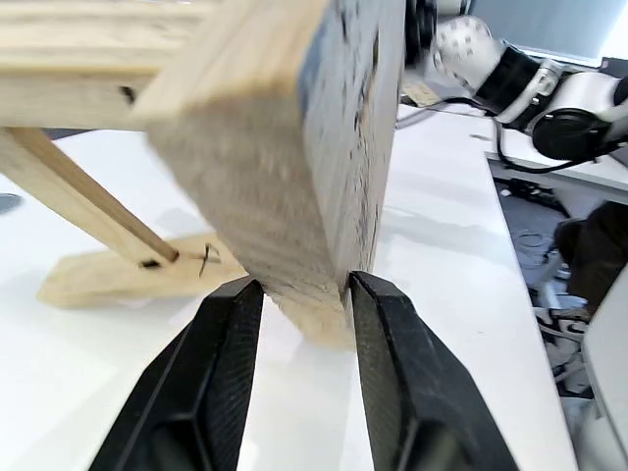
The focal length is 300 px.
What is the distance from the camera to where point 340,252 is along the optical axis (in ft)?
0.274

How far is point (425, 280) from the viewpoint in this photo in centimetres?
29.4

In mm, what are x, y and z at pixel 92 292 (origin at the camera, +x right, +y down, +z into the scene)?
(-163, 27, 221)

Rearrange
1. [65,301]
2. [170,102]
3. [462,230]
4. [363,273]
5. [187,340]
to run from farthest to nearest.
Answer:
[462,230], [65,301], [363,273], [187,340], [170,102]

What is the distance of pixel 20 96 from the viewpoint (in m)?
0.091

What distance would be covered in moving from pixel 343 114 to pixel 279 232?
1.21 inches

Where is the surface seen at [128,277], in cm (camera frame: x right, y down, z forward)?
(-13.8, 1.5, 22.2)

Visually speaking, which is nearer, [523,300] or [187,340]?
[187,340]

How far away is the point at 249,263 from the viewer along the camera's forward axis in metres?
0.082

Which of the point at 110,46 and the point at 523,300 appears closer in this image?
the point at 110,46

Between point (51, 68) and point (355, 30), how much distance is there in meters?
0.083

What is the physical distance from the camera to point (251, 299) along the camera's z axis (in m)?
0.093

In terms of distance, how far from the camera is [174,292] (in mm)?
223

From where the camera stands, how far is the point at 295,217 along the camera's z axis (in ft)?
0.208

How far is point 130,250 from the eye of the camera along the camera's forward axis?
20.5 centimetres

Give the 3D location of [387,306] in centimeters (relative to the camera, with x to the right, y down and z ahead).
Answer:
(2.0, 1.4, 8.1)

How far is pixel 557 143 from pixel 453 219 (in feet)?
0.407

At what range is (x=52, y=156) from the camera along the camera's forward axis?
149 mm

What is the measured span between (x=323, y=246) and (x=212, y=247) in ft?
0.649

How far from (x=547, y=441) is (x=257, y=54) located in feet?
0.862

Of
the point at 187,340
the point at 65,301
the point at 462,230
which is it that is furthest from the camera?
the point at 462,230

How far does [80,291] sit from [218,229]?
0.220 meters

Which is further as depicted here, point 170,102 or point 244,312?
point 244,312
